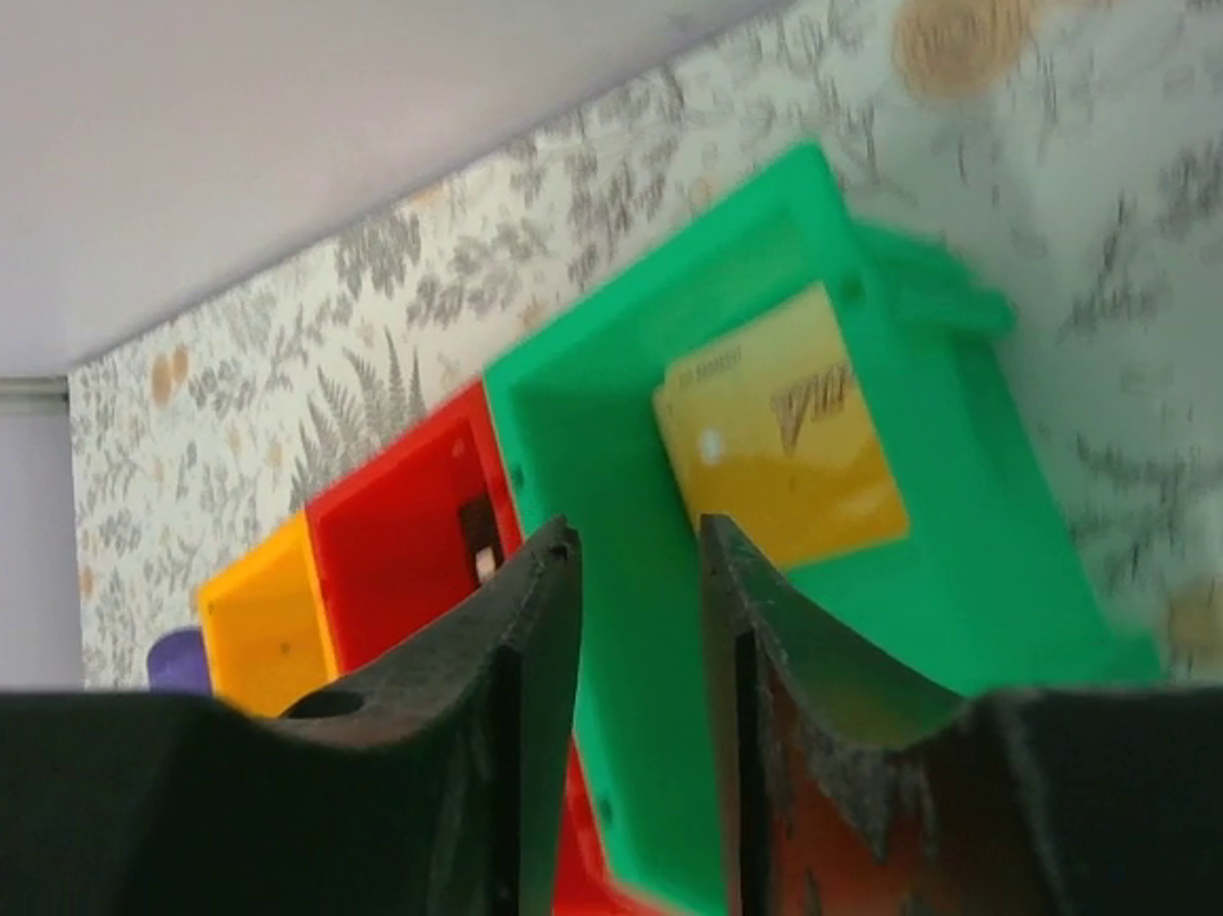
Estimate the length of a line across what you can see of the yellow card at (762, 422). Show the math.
Physical span: about 6.7 cm
Opposite edges: (731, 335), (813, 560)
Apparent span = sqrt((813 - 731)^2 + (560 - 335)^2) = 239 px
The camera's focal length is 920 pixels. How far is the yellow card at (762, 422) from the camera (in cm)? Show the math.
Distance from the camera = focal length * physical span / apparent span = 920 * 6.7 / 239 = 25.8 cm
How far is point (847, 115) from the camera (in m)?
0.270
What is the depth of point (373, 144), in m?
0.387
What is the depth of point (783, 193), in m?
0.191
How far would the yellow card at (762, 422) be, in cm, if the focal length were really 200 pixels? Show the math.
Distance from the camera = focal length * physical span / apparent span = 200 * 6.7 / 239 = 5.6 cm
